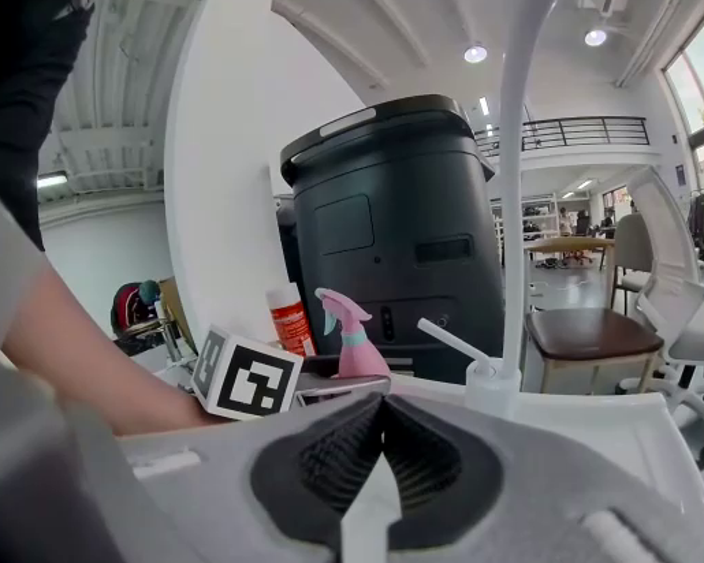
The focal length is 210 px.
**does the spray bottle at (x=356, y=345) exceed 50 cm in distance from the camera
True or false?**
false

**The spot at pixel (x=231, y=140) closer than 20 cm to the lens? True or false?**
false

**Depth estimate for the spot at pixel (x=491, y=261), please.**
It's roughly 39.6 cm from the lens.

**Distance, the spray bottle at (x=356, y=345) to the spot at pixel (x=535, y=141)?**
Straight line: 628.1 cm.

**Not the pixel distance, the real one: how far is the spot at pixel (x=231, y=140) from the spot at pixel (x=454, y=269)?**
Around 61.5 cm, point to point.

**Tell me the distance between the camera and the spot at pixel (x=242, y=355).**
I'd say 15.2 cm.

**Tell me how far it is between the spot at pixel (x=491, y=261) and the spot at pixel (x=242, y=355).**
It comes to 47.7 cm.

